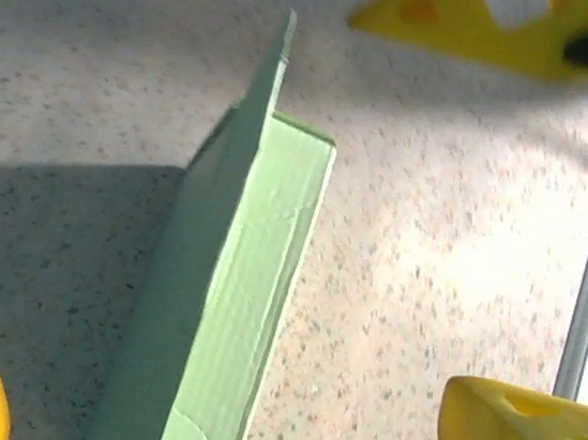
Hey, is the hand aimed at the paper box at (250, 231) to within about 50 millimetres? Yes
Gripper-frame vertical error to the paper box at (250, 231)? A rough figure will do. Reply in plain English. The gripper should go 26 millimetres down.
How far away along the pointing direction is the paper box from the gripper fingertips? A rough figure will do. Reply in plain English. The paper box is 101 millimetres ahead.
